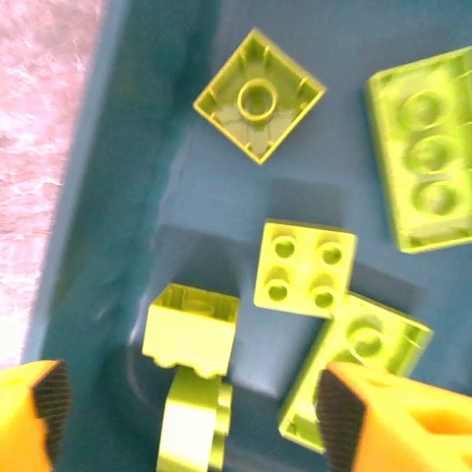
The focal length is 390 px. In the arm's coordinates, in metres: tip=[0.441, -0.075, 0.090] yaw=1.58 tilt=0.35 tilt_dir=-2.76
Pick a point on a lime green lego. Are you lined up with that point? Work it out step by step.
Lime green lego: pixel (262, 93)
Spot straight below the gripper: (210, 318)
Offset right in the image ≈ 0.019 m
Offset up in the image ≈ 0.082 m
Image right, in the arm's axes = (cos(yaw), sin(yaw)) = (cos(1.58), sin(1.58)) = (-0.009, 1.000)
Image up, in the arm's axes = (-sin(yaw), cos(yaw)) = (-1.000, -0.009)
Move = offset right * image right + offset up * image up = 0.019 * (-0.009, 1.000) + 0.082 * (-1.000, -0.009) = (-0.082, 0.018) m
New position = tip + move = (0.441, -0.075) + (-0.082, 0.018) = (0.359, -0.057) m
Length of the move = sqrt((-0.082)^2 + 0.018^2) = 0.084 m
Lined up (within 0.02 m)? 0.084 >= 0.02, so no
